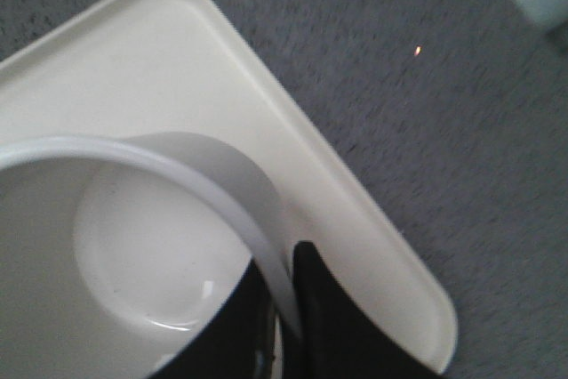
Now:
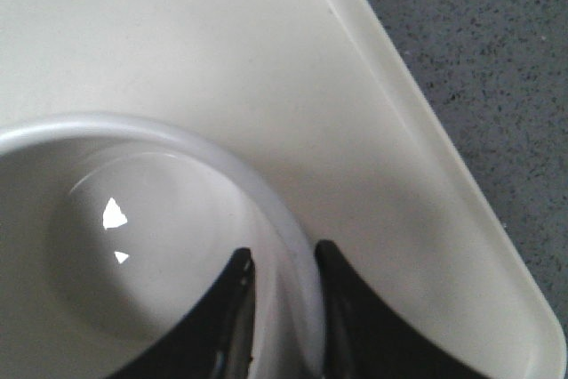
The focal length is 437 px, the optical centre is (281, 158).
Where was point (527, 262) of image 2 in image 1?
[422, 256]
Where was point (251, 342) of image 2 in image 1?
on the gripper
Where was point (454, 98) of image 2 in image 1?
[353, 148]
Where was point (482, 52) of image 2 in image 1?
[366, 117]
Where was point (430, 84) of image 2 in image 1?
[336, 141]
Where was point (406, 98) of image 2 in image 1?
[320, 150]
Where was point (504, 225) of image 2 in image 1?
[402, 231]
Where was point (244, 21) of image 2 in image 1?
[208, 111]
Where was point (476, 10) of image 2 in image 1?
[359, 90]
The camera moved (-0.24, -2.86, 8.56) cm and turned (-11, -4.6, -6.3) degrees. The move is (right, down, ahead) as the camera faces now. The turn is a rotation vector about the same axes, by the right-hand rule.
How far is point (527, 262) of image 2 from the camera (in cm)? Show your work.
Same point in image 1: (422, 256)
Lens distortion: small
With the camera's turn undone = (422, 256) rotated by (11, 4.6, 6.3) degrees = (450, 189)
Disparity in x = 450 - 527 = -77 px
Pixels from centre = 450 - 281 = 169 px
Depth = (focal length * move right - pixels from centre * move ahead) / disparity = (437 * (-0.24) - 169 * 8.56) / (-77) = (-104.88 - 1446.64) / (-77) = -1551.52 / (-77) = 20.1 cm
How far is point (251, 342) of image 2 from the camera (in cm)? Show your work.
Same point in image 1: it moves with the camera, so can't triangulate
Estimated depth ≈ 10.7 cm
